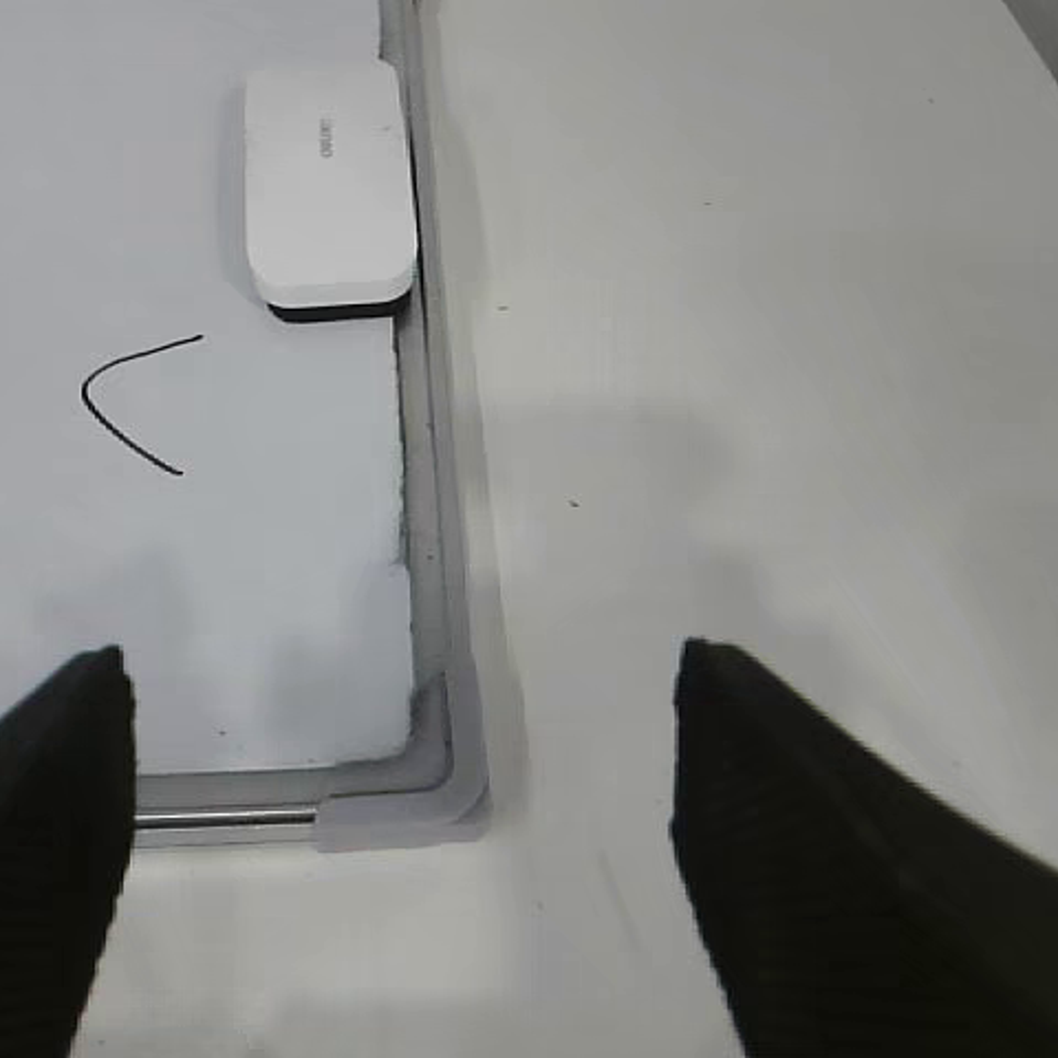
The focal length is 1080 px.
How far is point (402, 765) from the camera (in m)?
0.299
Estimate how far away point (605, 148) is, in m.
0.477
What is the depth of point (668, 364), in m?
0.406
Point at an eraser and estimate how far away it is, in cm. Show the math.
Position in the image: (331, 184)
Endpoints: (244, 198), (410, 184)
Apparent span = √((410 − 244)² + (198 − 184)²) = 167 px
Actual span ≈ 6.1 cm
Depth = focal length × actual span / apparent span = 1080 × 6.1 / 167 = 39.4 cm
